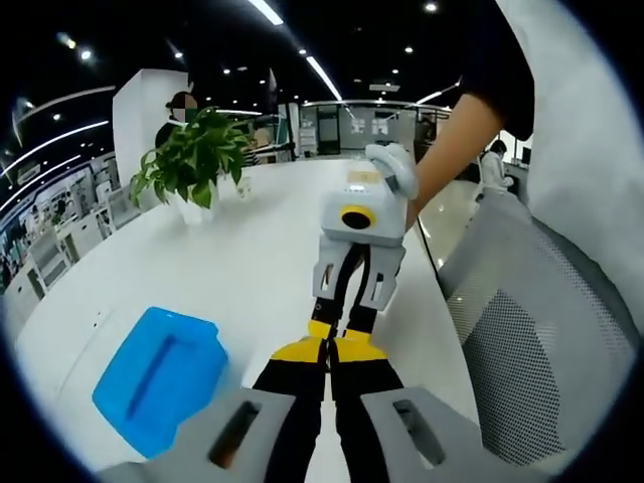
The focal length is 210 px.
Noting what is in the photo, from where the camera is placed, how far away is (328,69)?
3.60m

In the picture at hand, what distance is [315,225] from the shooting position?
512 millimetres

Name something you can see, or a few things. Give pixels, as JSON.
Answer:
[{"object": "grey mesh chair", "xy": [533, 333]}]

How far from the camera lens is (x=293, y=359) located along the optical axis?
83 mm

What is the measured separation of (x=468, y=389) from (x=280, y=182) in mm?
1005

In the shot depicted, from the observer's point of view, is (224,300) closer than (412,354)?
No

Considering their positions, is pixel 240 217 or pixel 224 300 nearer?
pixel 224 300

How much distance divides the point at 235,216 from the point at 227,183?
2.105ft

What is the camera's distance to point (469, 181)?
4.25 metres

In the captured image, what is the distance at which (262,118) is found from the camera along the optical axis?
4.44 metres

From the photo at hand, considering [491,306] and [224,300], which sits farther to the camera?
[224,300]

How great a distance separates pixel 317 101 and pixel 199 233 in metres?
5.66

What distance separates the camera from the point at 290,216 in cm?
57.2

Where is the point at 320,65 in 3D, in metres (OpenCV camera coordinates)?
(-0.124, -3.672, 3.298)

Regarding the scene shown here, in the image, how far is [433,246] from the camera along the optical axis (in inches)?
79.81

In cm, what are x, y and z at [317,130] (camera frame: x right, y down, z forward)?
(-23.3, -291.4, 499.3)

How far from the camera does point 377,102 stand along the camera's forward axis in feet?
15.02

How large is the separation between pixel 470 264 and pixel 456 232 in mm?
2391
